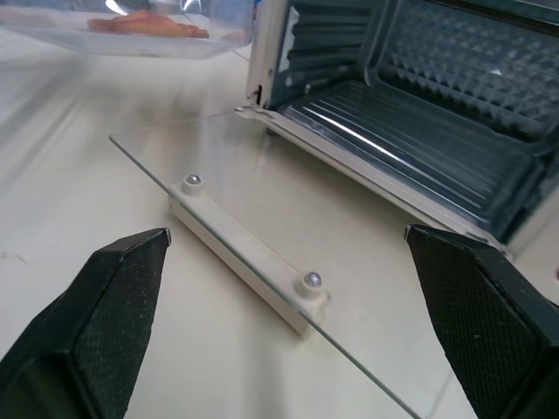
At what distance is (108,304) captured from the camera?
2.56 inches

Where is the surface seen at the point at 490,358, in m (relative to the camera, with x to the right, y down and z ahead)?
(0.041, 0.029, 0.065)

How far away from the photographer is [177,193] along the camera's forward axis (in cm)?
23.2

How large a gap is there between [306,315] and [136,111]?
295 mm

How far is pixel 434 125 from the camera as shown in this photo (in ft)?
1.208

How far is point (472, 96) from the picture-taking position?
375 mm

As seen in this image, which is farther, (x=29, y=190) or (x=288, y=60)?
(x=288, y=60)

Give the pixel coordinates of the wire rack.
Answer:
(419, 114)

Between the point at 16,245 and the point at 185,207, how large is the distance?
0.340 feet

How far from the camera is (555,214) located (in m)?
0.204

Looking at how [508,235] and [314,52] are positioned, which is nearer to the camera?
[508,235]

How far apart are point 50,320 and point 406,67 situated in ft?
1.459

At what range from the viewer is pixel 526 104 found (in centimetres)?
34.5

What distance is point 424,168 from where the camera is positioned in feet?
0.972

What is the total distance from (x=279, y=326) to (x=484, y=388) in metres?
0.135

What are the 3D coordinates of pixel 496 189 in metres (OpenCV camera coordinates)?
(0.184, -0.016, 0.283)

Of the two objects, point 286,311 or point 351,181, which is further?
point 351,181

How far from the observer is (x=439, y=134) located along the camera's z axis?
1.153 ft
